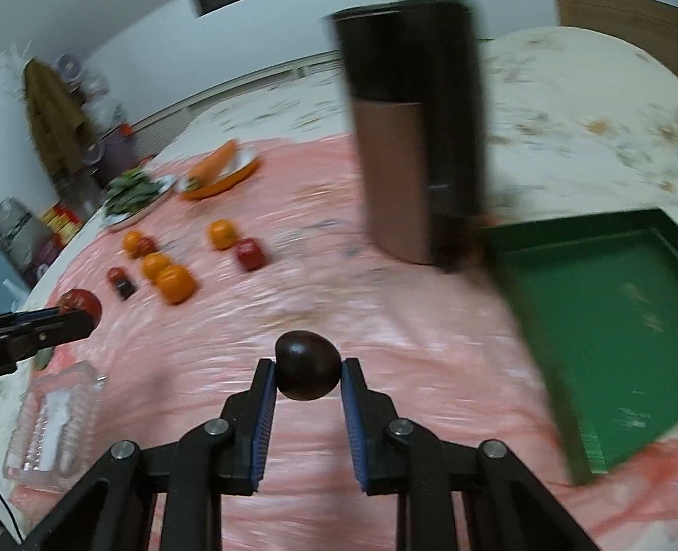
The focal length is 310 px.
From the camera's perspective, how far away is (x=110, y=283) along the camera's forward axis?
1.154 ft

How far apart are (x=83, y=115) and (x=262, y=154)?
157.5 centimetres

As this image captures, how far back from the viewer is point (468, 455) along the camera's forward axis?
0.068 metres

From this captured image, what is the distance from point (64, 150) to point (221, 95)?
1070 millimetres

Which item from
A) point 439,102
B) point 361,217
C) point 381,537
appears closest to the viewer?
point 381,537

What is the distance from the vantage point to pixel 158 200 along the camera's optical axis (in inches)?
20.27

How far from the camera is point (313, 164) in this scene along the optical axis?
0.470 m

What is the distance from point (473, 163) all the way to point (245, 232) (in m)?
0.285

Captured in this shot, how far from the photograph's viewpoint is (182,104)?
67.79 inches

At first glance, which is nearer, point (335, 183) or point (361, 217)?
point (361, 217)

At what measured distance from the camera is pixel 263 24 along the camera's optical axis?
55.25 inches

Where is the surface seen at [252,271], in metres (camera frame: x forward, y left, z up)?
(0.315, 0.089, 0.005)

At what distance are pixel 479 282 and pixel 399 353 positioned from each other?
0.099m

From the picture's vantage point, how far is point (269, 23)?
55.21 inches

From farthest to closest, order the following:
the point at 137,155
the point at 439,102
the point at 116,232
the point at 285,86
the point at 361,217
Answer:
1. the point at 137,155
2. the point at 285,86
3. the point at 116,232
4. the point at 361,217
5. the point at 439,102

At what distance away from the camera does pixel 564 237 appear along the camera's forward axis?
258 millimetres

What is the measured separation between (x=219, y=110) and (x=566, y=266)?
52.05 inches

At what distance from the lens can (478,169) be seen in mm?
171

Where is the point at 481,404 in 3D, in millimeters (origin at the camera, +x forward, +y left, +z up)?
(166, -89, -77)

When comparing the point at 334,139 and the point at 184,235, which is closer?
the point at 184,235

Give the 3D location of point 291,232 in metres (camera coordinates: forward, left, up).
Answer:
(0.352, 0.054, 0.049)

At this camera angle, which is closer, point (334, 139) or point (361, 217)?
point (361, 217)

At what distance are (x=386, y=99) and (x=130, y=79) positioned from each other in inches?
91.31
